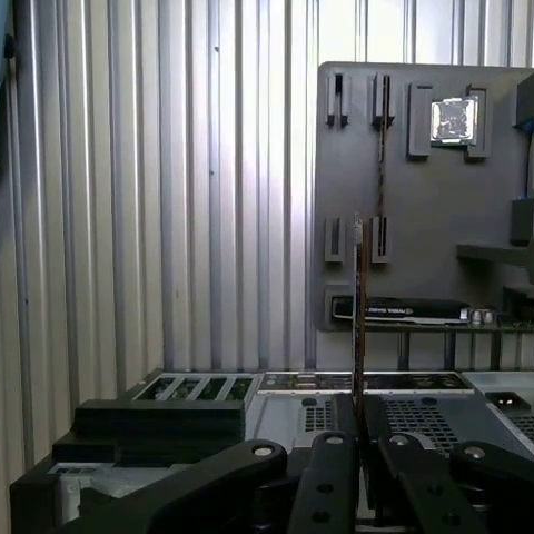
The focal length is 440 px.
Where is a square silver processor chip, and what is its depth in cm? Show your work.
Pixel: (454, 127)
Edges: (453, 98), (453, 145)
Span in the image = 145 - 98 = 47 px
Physical span ≈ 3.6 cm
Depth = focal length · physical span / span in the image = 440 · 3.6 / 47 = 33.7 cm
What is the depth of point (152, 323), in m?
0.362
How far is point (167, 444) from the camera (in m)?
0.220
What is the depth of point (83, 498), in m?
0.204
